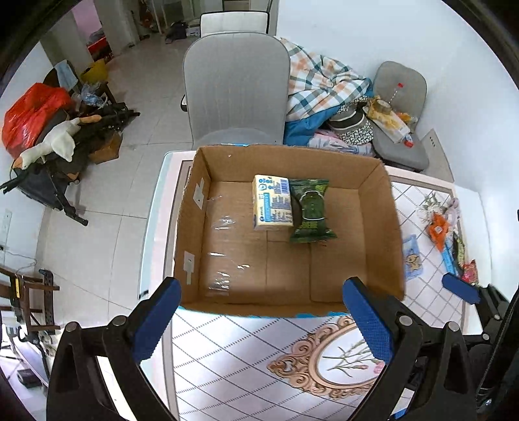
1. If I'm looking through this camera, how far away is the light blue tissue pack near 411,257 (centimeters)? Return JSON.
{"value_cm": 31.7}
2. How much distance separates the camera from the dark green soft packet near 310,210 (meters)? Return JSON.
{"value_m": 0.315}
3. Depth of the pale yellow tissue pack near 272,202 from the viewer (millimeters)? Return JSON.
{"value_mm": 318}
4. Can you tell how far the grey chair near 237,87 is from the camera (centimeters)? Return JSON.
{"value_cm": 58.2}
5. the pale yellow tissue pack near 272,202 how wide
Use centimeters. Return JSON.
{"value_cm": 6.4}
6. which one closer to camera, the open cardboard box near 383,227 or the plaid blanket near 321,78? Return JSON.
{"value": "open cardboard box"}
